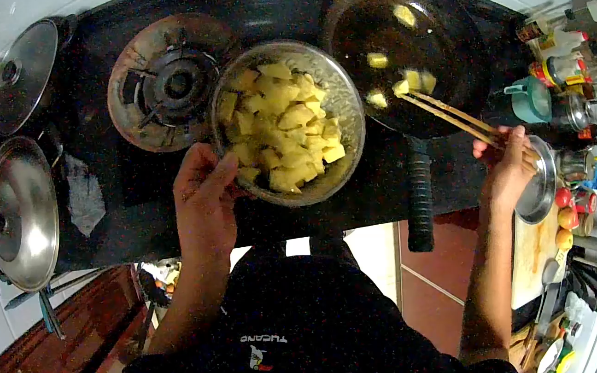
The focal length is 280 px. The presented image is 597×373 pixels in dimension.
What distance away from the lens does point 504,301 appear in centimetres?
27.3

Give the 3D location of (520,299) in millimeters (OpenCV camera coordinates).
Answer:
(705, 344, 639)

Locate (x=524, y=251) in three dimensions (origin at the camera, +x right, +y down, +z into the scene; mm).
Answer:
(678, 178, 633)

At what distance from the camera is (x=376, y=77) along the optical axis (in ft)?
1.487

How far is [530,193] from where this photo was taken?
651mm

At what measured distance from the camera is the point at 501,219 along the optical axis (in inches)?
10.92

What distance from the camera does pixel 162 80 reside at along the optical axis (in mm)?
456

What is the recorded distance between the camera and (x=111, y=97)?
410mm

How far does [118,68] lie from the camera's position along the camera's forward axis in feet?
1.333

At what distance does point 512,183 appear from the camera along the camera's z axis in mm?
267

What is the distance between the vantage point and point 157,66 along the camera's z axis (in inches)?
17.86
